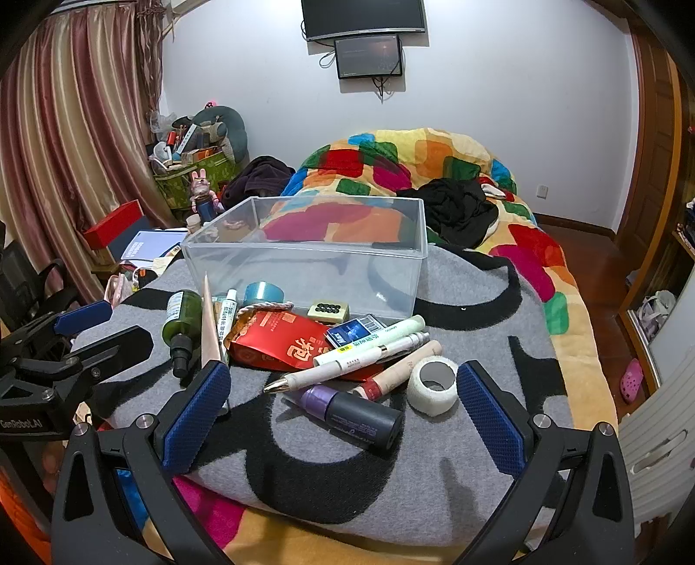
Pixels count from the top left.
Operator: How far is the red packet from where the picture was taken? A rough figure will do.
Robot: 8 inches.
Operator: Can you see the blue tape roll? (Y/N)
Robot: Y.
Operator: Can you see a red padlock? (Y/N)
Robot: N.
Operator: How far back from the lens is the point at (128, 415)? A rough figure will do.
Robot: 6 inches.
Operator: Relative to the point at (437, 455), how far back does the point at (510, 325) sit? A rough figure will do.
Robot: 3 inches.
